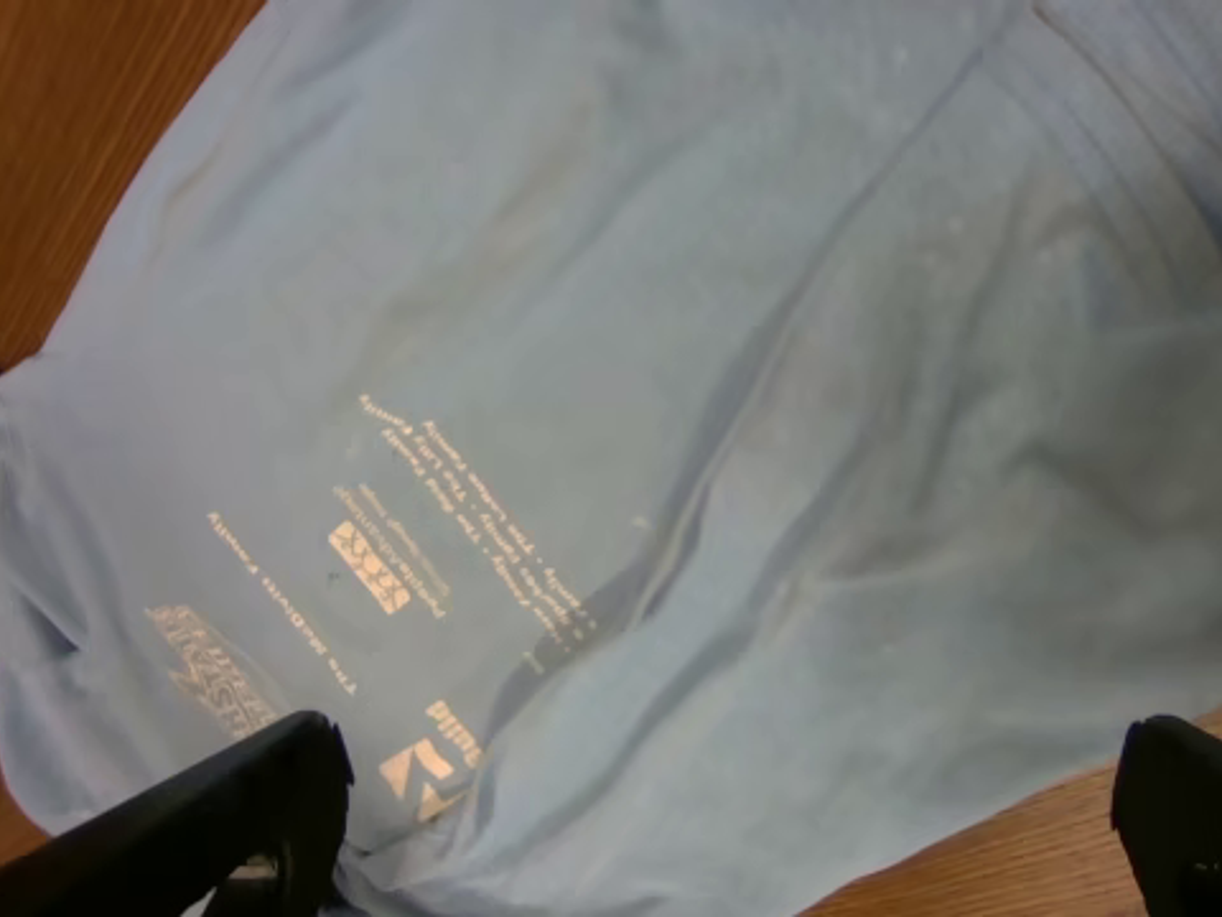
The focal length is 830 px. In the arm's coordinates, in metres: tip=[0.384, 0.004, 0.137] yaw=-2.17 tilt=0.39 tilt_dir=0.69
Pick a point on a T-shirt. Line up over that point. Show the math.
T-shirt: at (729, 406)
Going straight down, the gripper lands at: (931, 424)
Offset right in the image: about -0.060 m
Offset up in the image: about -0.001 m
Image right, in the arm's axes = (cos(yaw), sin(yaw)) = (cos(-2.17), sin(-2.17)) = (-0.564, -0.826)
Image up, in the arm's axes = (-sin(yaw), cos(yaw)) = (0.826, -0.564)
Move = offset right * image right + offset up * image up = -0.060 * (-0.564, -0.826) + (-0.001) * (0.826, -0.564) = (0.033, 0.050) m
New position = tip + move = (0.384, 0.004) + (0.033, 0.050) = (0.417, 0.054) m
Length of the move = sqrt(0.033^2 + 0.050^2) = 0.060 m
Lined up to begin with (within 0.02 m)? 0.060 >= 0.02, so no
